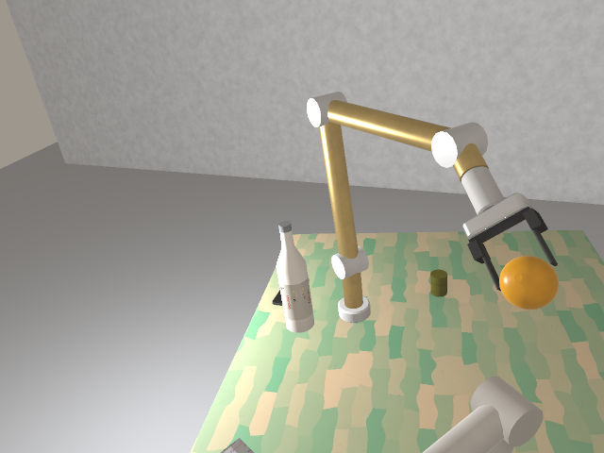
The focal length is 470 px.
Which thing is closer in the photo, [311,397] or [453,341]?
[311,397]

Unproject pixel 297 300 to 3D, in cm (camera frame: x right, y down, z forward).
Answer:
(-1.1, 18.6, 119.1)

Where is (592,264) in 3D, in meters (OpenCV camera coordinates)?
(0.821, 0.108, 1.341)

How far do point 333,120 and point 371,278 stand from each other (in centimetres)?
56.5

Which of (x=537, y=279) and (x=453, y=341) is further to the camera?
(x=453, y=341)

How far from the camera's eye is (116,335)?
2.389 metres

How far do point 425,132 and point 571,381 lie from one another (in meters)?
0.611

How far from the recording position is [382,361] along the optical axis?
1.106 m

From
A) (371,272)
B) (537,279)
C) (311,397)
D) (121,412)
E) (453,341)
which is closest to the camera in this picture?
(537,279)

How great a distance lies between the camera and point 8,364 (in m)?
2.289

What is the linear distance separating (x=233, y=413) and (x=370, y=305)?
475 millimetres

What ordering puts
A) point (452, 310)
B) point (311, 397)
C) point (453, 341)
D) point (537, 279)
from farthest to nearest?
1. point (452, 310)
2. point (453, 341)
3. point (311, 397)
4. point (537, 279)

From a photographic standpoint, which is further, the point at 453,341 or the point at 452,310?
the point at 452,310

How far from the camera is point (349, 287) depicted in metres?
1.212

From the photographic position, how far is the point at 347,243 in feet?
3.802

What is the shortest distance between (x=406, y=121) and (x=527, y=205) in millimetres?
286

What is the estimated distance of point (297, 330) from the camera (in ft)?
4.048

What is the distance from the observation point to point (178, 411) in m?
1.894

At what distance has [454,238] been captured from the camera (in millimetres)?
1567

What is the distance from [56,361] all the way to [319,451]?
1823 millimetres

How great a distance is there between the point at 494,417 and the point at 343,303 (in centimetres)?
70.8

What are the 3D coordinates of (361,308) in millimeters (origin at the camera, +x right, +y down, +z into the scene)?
(157, 213, 1239)

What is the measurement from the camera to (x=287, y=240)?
113.9cm
